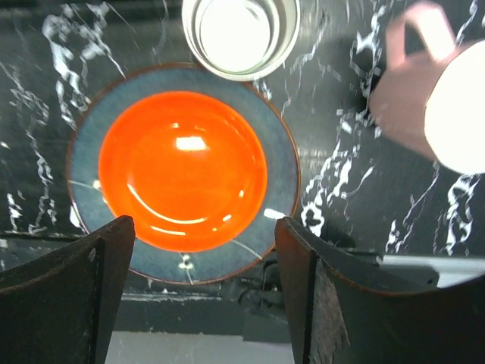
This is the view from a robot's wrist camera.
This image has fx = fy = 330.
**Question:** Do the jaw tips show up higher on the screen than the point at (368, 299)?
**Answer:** Yes.

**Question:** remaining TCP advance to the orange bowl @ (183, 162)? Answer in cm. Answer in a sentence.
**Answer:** The along-axis distance from the fingertips to the orange bowl @ (183, 162) works out to 13.2 centimeters.

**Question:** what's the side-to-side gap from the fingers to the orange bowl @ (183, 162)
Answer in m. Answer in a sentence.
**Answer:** Seen from the wrist camera, the orange bowl @ (183, 162) is offset from the fingertips by 0.025 meters left.

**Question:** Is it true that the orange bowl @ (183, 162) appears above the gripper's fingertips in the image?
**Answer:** Yes.

